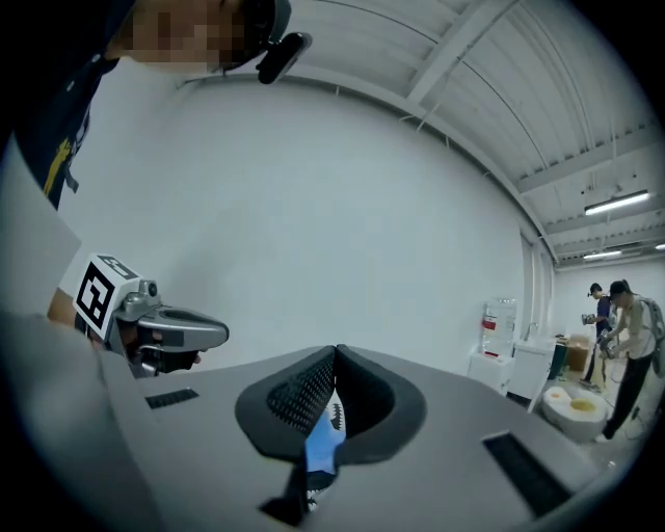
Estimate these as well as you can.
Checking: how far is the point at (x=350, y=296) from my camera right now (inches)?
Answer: 29.4 inches
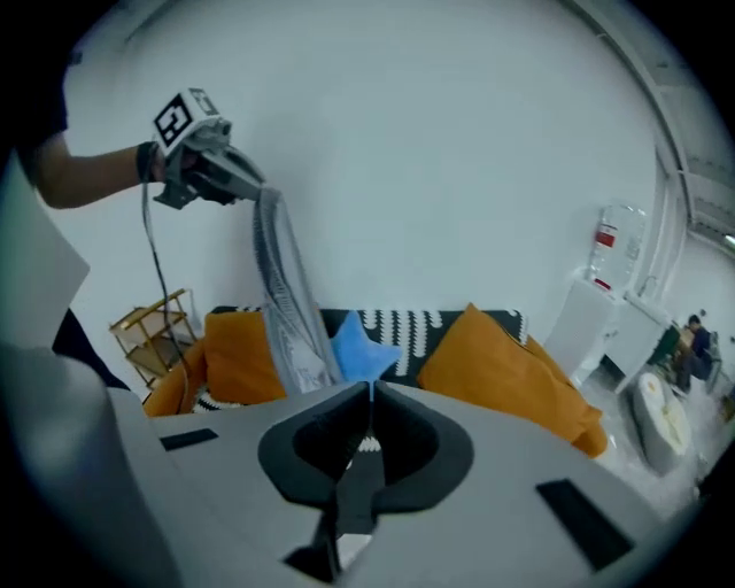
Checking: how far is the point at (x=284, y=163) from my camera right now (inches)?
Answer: 18.8 inches
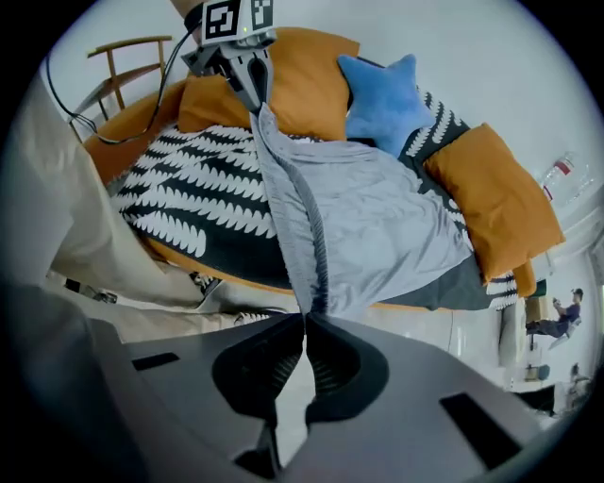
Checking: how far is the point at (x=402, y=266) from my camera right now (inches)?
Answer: 9.4 inches
